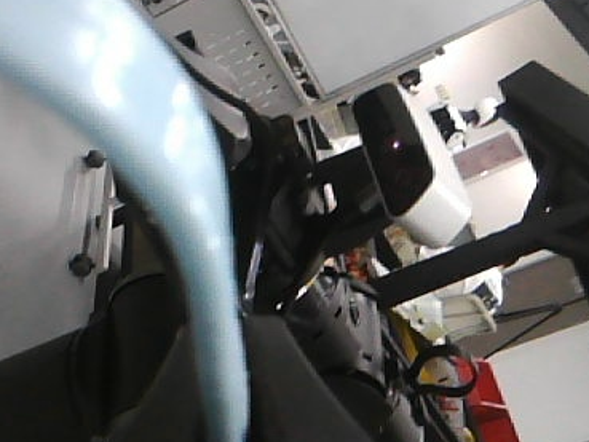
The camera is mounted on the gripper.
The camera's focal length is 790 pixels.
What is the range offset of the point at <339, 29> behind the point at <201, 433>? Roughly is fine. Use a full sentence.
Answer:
Relative to the camera, the point at <339, 29> is deeper than the point at <201, 433> by 2003 mm.
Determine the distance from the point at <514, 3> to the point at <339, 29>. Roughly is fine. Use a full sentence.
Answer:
The real-world distance between the point at <514, 3> and the point at <339, 29> is approximately 455 mm.
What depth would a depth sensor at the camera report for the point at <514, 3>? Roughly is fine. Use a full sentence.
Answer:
Measured from the camera, the point at <514, 3> is 2084 mm away.
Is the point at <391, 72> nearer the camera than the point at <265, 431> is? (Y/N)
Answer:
N
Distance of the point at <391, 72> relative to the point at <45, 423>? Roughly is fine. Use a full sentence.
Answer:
Between the point at <45, 423> and the point at <391, 72>, the distance is 1885 mm.
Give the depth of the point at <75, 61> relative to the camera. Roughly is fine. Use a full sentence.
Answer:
The range from the camera to the point at <75, 61> is 64 mm.
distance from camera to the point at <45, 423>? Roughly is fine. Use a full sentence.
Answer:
The camera is separated from the point at <45, 423> by 393 mm.
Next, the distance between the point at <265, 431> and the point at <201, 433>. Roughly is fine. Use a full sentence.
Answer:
Taking depth into account, the point at <265, 431> and the point at <201, 433> are 7 mm apart.
